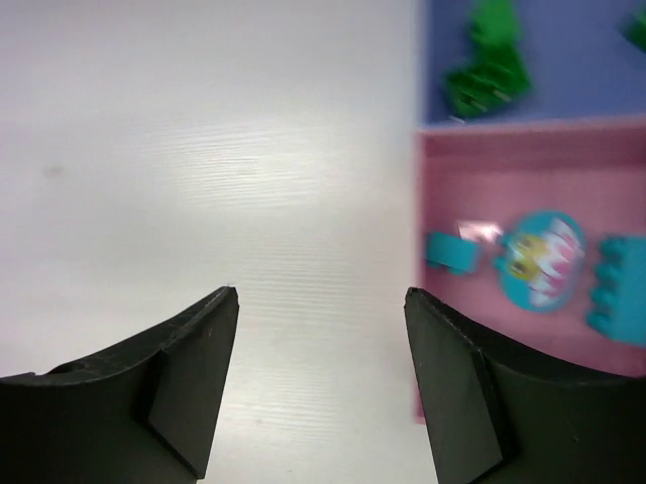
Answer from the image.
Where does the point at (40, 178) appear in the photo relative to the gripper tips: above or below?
above
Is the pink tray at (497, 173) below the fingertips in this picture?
no
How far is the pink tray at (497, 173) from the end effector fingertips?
18.4 centimeters
